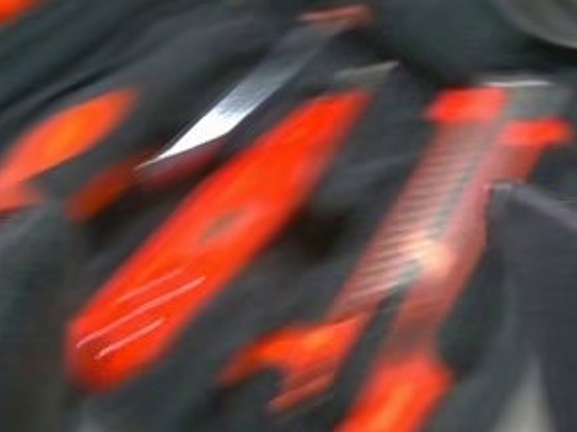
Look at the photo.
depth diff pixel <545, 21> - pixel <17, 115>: 73mm.
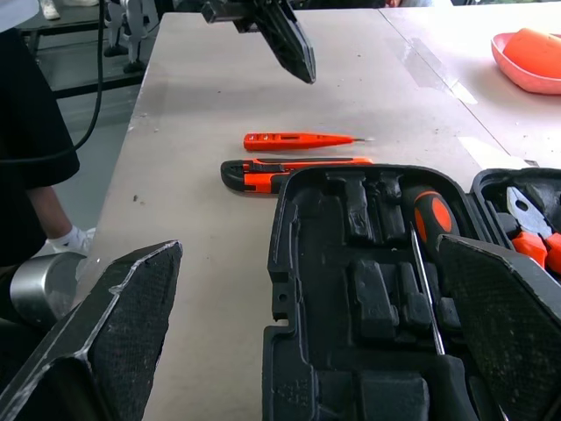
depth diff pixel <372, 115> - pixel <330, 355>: 177mm.
